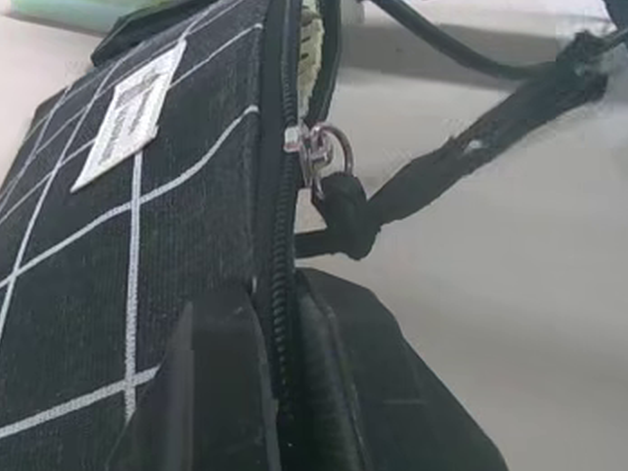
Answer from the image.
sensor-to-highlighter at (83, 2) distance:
35 cm.
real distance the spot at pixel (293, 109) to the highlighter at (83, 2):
27 cm.
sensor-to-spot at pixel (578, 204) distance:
27 cm.
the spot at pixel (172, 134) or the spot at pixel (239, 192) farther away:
The spot at pixel (172, 134).
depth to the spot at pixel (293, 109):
12 cm.
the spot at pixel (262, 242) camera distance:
11 cm.
